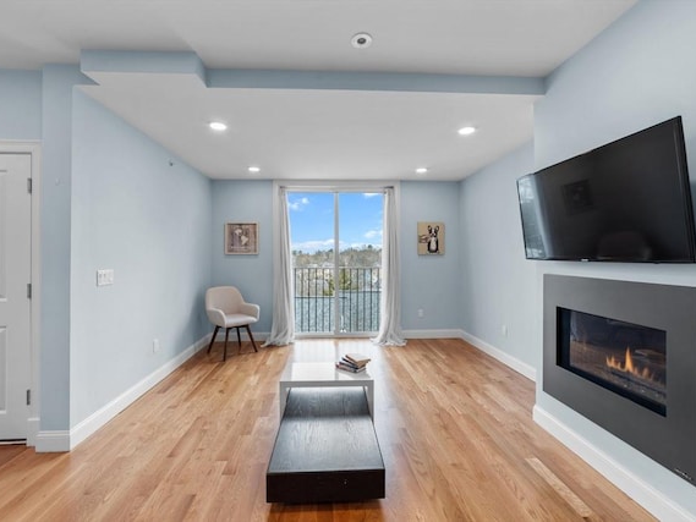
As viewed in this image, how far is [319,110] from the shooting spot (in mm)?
2677

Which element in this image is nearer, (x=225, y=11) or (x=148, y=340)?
(x=225, y=11)

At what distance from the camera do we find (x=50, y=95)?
2256 millimetres

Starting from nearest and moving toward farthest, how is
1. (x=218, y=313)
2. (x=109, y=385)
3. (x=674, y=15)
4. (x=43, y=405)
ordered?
(x=674, y=15)
(x=43, y=405)
(x=109, y=385)
(x=218, y=313)

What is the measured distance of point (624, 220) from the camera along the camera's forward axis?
174 cm

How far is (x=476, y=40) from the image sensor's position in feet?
6.76

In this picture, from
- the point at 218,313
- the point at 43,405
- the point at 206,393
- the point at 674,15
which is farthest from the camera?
the point at 218,313

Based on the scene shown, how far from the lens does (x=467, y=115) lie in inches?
111

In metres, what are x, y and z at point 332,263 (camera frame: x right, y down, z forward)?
(-0.25, 0.04, 5.33)

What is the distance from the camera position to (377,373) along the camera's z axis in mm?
3763

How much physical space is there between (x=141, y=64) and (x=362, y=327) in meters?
4.32

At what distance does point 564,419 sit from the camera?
93.7 inches

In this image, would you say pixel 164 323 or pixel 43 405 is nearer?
pixel 43 405

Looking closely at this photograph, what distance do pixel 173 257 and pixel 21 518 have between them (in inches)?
101

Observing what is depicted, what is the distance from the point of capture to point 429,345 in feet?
16.2

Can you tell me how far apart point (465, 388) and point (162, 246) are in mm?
3363

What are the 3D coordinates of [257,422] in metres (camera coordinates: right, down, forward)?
(-0.70, 1.24, 2.64)

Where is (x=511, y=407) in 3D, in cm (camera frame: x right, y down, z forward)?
(137, 123, 293)

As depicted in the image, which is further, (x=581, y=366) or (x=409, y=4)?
(x=581, y=366)

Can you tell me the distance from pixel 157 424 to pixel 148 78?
2.45 metres

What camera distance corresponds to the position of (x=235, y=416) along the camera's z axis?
8.95ft

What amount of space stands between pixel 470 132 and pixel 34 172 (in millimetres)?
3436

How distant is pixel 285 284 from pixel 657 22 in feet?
14.4
